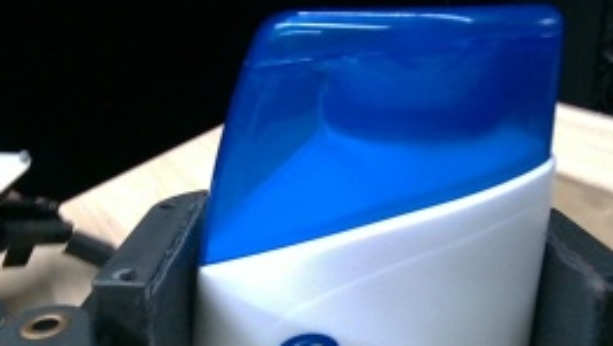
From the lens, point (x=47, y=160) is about 87 cm away.
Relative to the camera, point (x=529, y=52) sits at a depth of 7 cm.
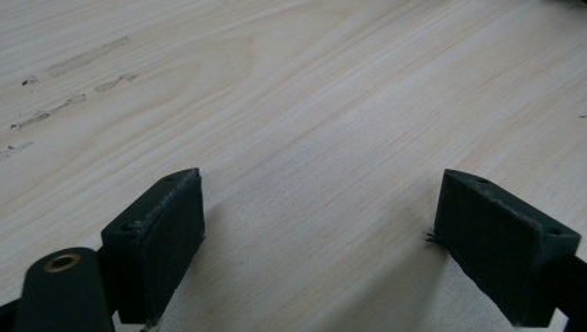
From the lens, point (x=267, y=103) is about 14 cm away.
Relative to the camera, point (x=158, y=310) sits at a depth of 7 cm.
